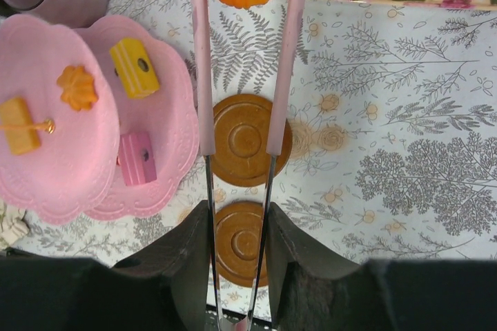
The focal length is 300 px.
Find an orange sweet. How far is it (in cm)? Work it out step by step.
Position in the image: (75, 79)
Edges: (72, 65), (81, 108)
Apparent size = √((81 - 72)² + (108 - 65)²) = 44 px
Real size ≈ 4.0 cm
Distance = focal length × real size / apparent size = 300 × 4.0 / 44 = 27.3 cm
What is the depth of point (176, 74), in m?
0.356
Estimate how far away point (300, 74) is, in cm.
33.3
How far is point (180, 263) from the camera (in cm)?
7.0
